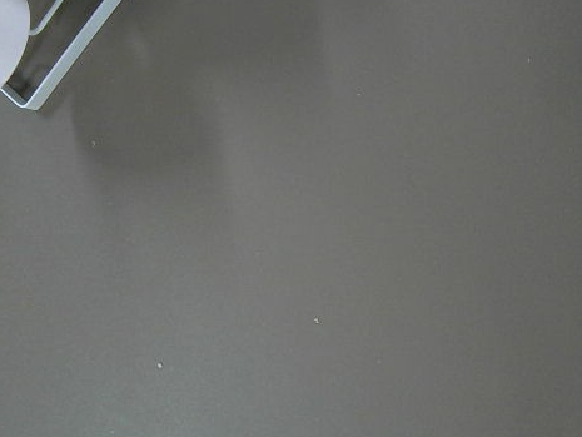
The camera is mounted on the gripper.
- the spot at pixel <277, 391> depth from viewpoint: 37.6 cm
- depth reading for the spot at pixel <318, 314>: 36.9 cm
- the spot at pixel <501, 239> depth value: 34.7 cm
- the spot at pixel <249, 152> depth estimate: 37.0 cm
